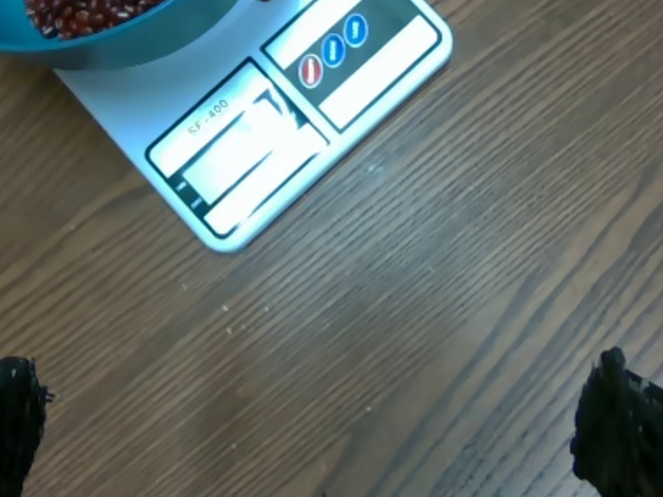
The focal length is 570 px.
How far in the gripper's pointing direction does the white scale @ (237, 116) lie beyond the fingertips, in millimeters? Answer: About 181 mm along the axis.
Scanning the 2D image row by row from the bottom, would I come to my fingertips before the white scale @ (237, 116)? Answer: Yes.
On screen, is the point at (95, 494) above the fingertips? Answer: No.
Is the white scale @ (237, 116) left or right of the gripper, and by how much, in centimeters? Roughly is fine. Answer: 4 cm to the left, roughly.
